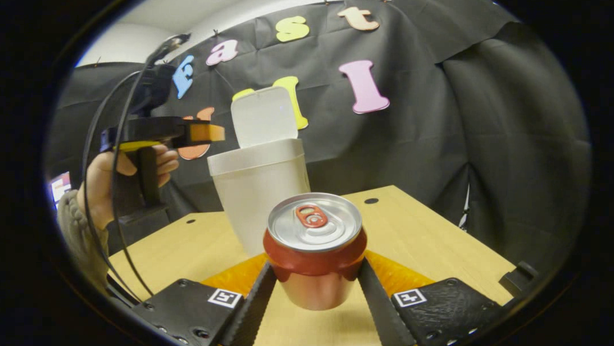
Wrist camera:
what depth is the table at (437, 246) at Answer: 26.3cm.
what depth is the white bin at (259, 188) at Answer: 34.6cm.
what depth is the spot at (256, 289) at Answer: 8.2cm.
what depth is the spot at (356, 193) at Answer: 74.2cm.
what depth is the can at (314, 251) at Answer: 8.5cm.
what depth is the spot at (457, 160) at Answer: 63.4cm.
